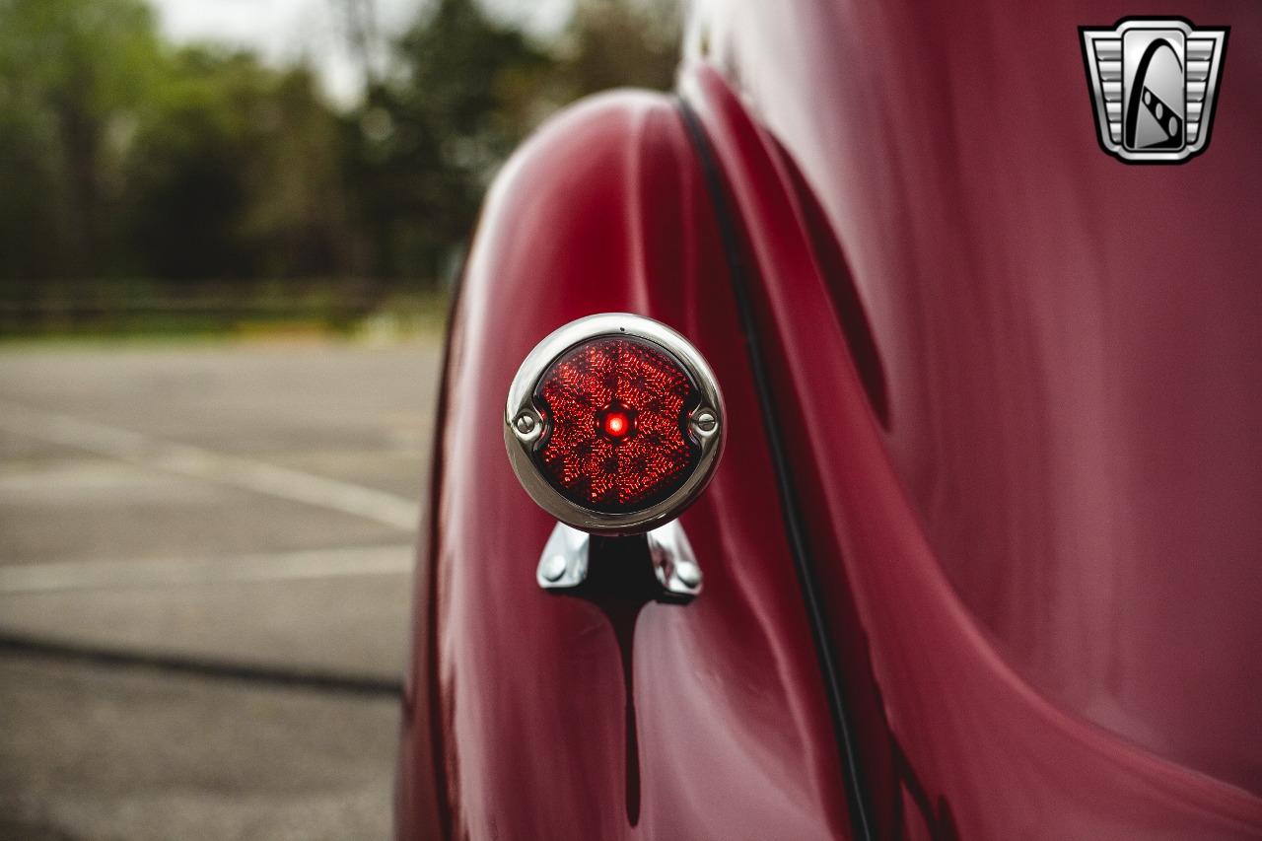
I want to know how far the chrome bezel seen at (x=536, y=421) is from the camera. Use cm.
102.9 cm
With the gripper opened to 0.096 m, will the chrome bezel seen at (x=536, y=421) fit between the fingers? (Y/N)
N
